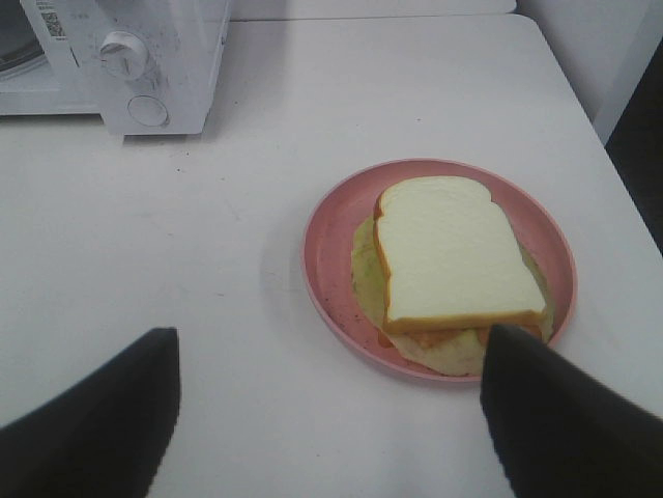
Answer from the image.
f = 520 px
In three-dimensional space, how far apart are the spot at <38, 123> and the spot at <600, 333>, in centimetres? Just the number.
56.8

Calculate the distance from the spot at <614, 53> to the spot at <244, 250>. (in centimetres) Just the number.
42.6

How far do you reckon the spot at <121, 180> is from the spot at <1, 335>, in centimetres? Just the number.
17.2

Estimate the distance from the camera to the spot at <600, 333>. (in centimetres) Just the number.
39.1

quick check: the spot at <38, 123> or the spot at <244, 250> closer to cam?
spot at <244, 250>

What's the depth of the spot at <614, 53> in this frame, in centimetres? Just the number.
53.7

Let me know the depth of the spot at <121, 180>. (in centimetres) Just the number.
50.1

